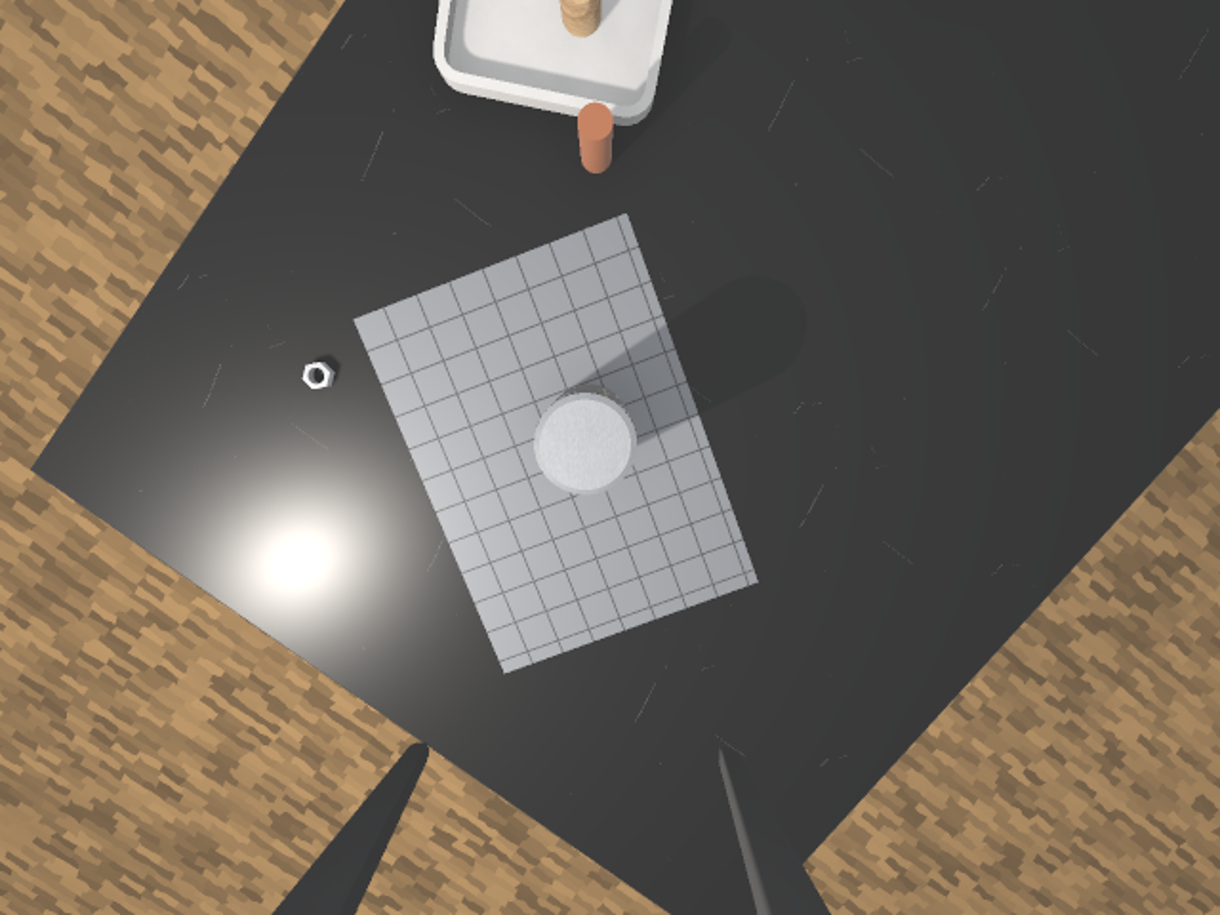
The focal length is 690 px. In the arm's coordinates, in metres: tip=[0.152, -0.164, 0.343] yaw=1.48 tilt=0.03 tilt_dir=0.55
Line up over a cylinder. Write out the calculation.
Cylinder: pixel (595, 136)
Going straight down, the gripper lands at: (592, 491)
Gap right in the image ≈ -0.001 m
Gap up in the image ≈ 0.227 m
Image right, in the arm's axes = (cos(yaw), sin(yaw)) = (cos(1.48), sin(1.48)) = (0.091, 0.996)
Image up, in the arm's axes = (-sin(yaw), cos(yaw)) = (-0.996, 0.091)
Move = gap right · image right + gap up · image up = -0.001 · (0.091, 0.996) + 0.227 · (-0.996, 0.091) = (-0.226, 0.020) m
Goal = tip + move = (0.152, -0.164) + (-0.226, 0.020) = (-0.074, -0.144) m
Length of the move = √((-0.226)² + 0.020²) = 0.227 m
Already lined up (within 0.02 m)? 0.227 ≥ 0.02, so no
